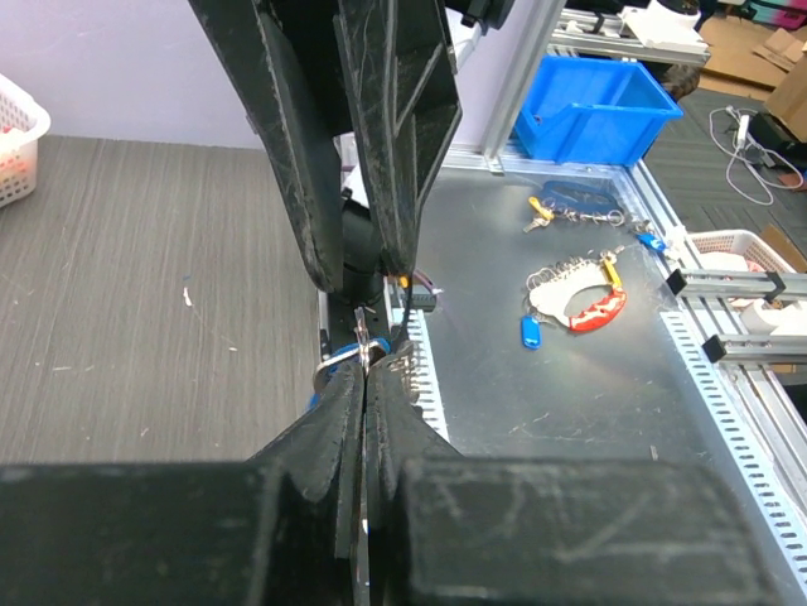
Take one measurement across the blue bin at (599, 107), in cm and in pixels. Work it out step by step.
Actual span ≈ 18.2 cm
Edge pixels: (595, 162), (603, 59)
Span in the image = √((603 - 595)² + (162 - 59)²) = 103 px
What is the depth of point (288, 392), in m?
0.58
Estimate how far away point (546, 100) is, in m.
0.95
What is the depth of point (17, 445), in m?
0.50
